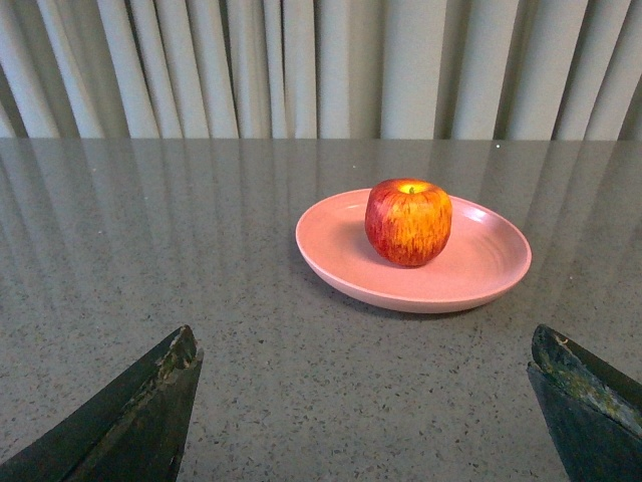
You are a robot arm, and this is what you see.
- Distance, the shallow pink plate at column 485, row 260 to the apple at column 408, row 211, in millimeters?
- approx. 90 millimeters
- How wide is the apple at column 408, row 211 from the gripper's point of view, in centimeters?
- approx. 6.8 centimeters
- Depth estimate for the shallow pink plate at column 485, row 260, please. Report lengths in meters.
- approx. 0.339 meters
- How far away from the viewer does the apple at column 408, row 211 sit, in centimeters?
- approx. 30.2 centimeters
